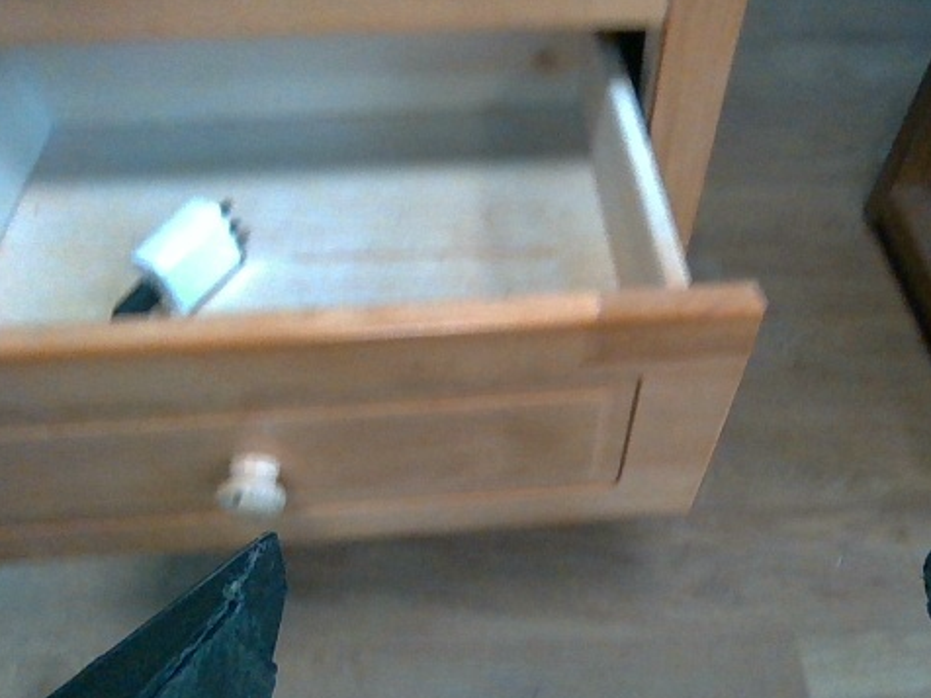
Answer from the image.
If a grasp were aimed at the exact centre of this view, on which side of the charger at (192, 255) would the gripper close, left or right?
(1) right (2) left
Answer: (1)
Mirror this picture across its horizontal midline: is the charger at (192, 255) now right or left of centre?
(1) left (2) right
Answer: (1)
